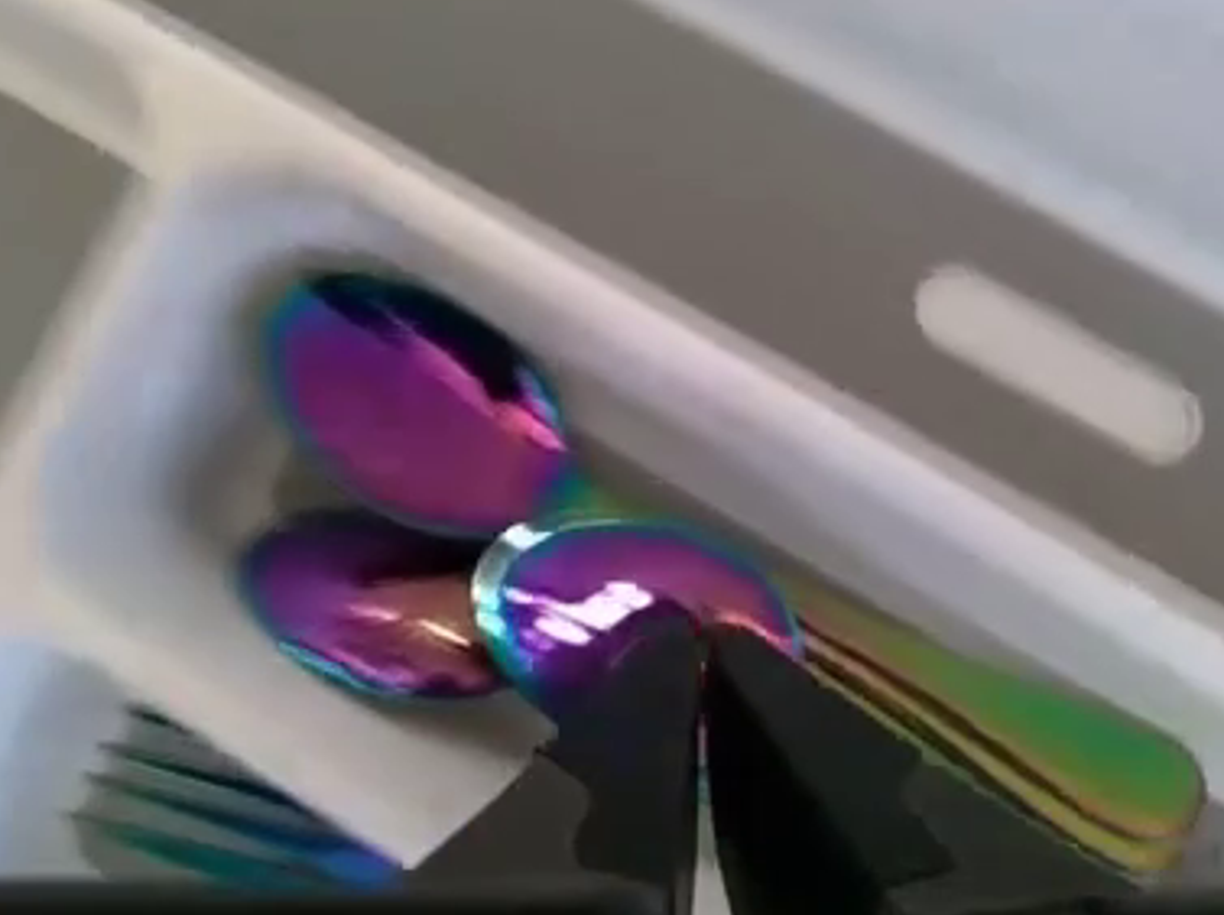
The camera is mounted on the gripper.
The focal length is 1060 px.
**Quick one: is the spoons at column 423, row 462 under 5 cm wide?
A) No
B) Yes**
B)

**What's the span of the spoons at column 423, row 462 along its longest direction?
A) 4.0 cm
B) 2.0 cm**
A)

